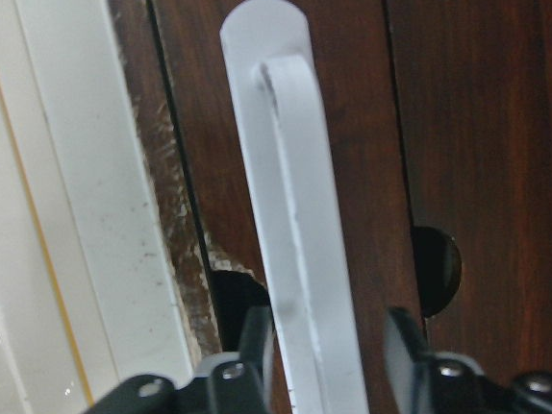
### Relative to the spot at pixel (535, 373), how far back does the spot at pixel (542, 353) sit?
The spot at pixel (542, 353) sits 88 millimeters further back.

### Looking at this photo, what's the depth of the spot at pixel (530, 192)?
179 millimeters.

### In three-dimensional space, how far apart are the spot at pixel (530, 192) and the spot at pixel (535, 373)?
Roughly 98 millimeters in a straight line.

